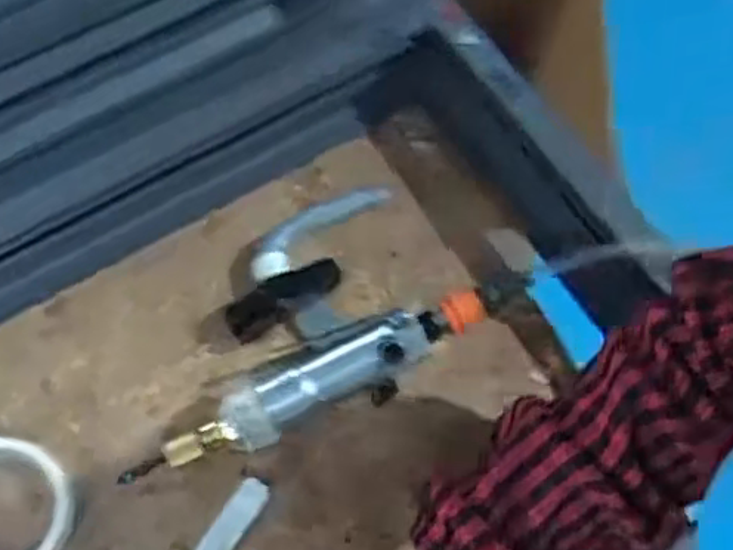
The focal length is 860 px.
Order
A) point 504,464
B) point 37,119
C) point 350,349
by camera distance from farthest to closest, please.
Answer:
point 37,119 → point 350,349 → point 504,464

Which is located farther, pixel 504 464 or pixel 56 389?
pixel 56 389

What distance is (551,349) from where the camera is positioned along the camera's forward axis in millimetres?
618

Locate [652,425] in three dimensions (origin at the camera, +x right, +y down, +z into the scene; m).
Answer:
(0.138, 0.073, 0.430)

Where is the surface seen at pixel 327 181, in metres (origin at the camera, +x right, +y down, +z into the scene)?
(-0.032, -0.075, 0.683)

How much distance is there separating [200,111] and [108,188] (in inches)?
3.58

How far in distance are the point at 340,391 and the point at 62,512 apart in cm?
18.7

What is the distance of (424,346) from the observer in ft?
1.871

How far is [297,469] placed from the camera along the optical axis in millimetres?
573

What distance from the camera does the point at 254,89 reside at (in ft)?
2.151

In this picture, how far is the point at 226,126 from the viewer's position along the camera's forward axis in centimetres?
63.7

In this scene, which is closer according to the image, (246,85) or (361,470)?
(361,470)

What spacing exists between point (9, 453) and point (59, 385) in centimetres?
5.6

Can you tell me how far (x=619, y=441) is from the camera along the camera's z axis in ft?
1.391

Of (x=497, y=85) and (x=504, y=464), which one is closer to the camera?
(x=504, y=464)

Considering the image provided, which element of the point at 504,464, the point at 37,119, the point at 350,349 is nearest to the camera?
the point at 504,464

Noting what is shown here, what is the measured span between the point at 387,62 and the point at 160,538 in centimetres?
38.1

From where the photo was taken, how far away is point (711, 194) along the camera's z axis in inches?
44.83

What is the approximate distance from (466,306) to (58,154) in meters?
0.309

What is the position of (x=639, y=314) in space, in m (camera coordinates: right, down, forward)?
(0.181, 0.026, 0.588)

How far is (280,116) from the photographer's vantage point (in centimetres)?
64.7

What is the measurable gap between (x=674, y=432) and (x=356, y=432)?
0.728 feet

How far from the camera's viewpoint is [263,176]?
67.9 cm
